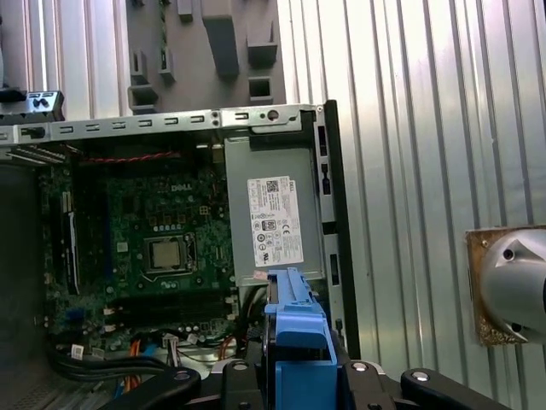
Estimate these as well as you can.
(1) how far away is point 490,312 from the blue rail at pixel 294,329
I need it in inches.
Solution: 17.5 in
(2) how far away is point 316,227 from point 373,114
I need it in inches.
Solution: 9.8 in
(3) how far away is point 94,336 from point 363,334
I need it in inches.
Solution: 13.7 in
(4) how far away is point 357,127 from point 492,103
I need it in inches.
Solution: 7.9 in
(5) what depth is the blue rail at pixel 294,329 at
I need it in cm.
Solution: 11.5 cm
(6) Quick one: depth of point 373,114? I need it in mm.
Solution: 471 mm
